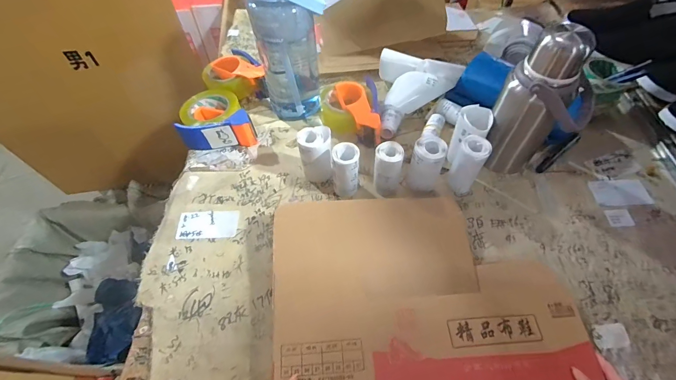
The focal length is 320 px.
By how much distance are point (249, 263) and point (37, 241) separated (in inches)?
27.43

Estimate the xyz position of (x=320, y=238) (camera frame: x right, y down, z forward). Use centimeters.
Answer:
(-2.5, 6.9, 44.7)

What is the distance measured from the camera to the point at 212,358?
43.2cm

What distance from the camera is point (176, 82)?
764 mm

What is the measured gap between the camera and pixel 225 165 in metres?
0.62

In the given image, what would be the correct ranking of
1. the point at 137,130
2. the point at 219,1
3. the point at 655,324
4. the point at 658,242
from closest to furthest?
the point at 655,324
the point at 658,242
the point at 137,130
the point at 219,1

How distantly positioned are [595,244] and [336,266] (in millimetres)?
427

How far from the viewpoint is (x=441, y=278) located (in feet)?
1.48

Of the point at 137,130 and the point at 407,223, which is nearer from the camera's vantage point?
the point at 407,223

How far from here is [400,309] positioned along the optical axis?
418mm

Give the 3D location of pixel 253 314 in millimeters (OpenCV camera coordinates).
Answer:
(-122, 180, 459)

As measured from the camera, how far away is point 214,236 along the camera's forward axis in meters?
0.53

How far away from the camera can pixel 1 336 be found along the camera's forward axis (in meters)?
0.69

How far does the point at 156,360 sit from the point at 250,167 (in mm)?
338

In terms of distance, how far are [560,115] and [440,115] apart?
0.22 m

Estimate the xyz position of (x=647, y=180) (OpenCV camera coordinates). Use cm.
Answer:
(57.3, -1.7, 58.7)

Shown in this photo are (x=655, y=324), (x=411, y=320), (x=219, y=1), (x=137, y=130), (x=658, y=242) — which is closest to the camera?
(x=411, y=320)

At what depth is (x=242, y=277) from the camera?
491mm

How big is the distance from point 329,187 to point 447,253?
0.23 m

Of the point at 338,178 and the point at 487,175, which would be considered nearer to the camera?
the point at 338,178

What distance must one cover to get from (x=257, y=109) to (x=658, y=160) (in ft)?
2.68

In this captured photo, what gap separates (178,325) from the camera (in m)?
0.45

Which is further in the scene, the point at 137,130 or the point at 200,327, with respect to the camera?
the point at 137,130
